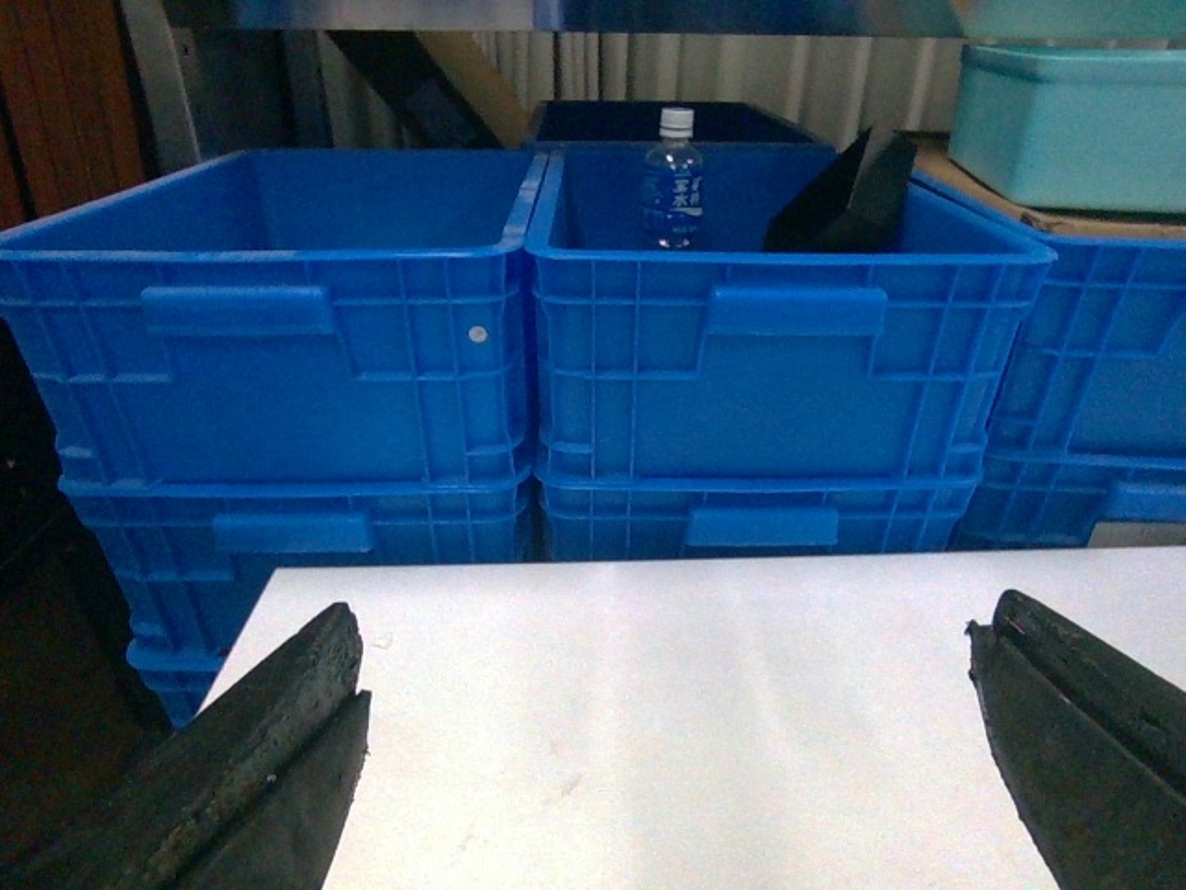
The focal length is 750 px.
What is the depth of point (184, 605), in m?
0.55
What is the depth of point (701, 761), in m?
0.38
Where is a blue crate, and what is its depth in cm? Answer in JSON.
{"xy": [718, 360], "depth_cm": 46.2}
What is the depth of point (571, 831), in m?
0.34
